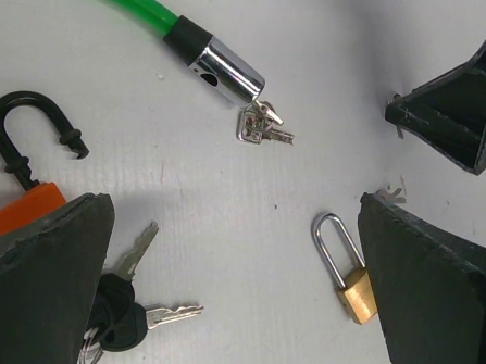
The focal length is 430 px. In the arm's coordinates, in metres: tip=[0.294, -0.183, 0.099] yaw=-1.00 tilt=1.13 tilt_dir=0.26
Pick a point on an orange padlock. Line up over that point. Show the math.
Orange padlock: pixel (41, 199)
Going straight down, the gripper lands at: (148, 208)
Gap right in the image ≈ -0.053 m
Gap up in the image ≈ 0.002 m
Image right, in the arm's axes = (cos(yaw), sin(yaw)) = (cos(-1.00), sin(-1.00)) = (0.540, -0.841)
Image up, in the arm's axes = (-sin(yaw), cos(yaw)) = (0.841, 0.540)
Move = gap right · image right + gap up · image up = -0.053 · (0.540, -0.841) + 0.002 · (0.841, 0.540) = (-0.027, 0.046) m
New position = tip + move = (0.294, -0.183) + (-0.027, 0.046) = (0.267, -0.137) m
Length of the move = √((-0.027)² + 0.046²) = 0.053 m
Lined up before the move (within 0.02 m)? 0.053 ≥ 0.02, so no
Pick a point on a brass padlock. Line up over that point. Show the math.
Brass padlock: pixel (356, 293)
Going straight down, the gripper lands at: (148, 208)
Gap right in the image ≈ 0.136 m
Gap up in the image ≈ -0.053 m
Image right, in the arm's axes = (cos(yaw), sin(yaw)) = (cos(-1.00), sin(-1.00)) = (0.540, -0.841)
Image up, in the arm's axes = (-sin(yaw), cos(yaw)) = (0.841, 0.540)
Move = gap right · image right + gap up · image up = 0.136 · (0.540, -0.841) + (-0.053) · (0.841, 0.540) = (0.029, -0.143) m
New position = tip + move = (0.294, -0.183) + (0.029, -0.143) = (0.323, -0.326) m
Length of the move = √(0.029² + (-0.143)²) = 0.146 m
Lined up before the move (within 0.02 m)? 0.146 ≥ 0.02, so no
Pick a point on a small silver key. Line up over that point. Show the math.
Small silver key: pixel (158, 315)
Going straight down, the gripper lands at: (148, 208)
Gap right in the image ≈ 0.007 m
Gap up in the image ≈ -0.054 m
Image right, in the arm's axes = (cos(yaw), sin(yaw)) = (cos(-1.00), sin(-1.00)) = (0.540, -0.841)
Image up, in the arm's axes = (-sin(yaw), cos(yaw)) = (0.841, 0.540)
Move = gap right · image right + gap up · image up = 0.007 · (0.540, -0.841) + (-0.054) · (0.841, 0.540) = (-0.042, -0.035) m
New position = tip + move = (0.294, -0.183) + (-0.042, -0.035) = (0.252, -0.218) m
Length of the move = √((-0.042)² + (-0.035)²) = 0.055 m
Lined up before the move (within 0.02 m)? 0.055 ≥ 0.02, so no
